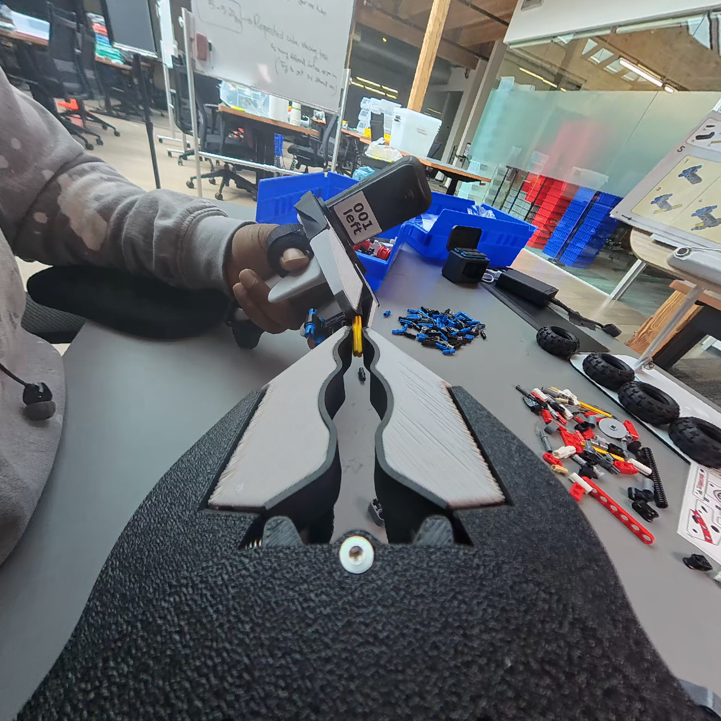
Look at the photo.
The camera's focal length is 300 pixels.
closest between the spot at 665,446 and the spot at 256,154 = spot at 665,446
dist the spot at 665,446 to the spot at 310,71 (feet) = 8.5
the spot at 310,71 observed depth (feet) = 6.3
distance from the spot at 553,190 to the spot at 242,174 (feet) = 14.4
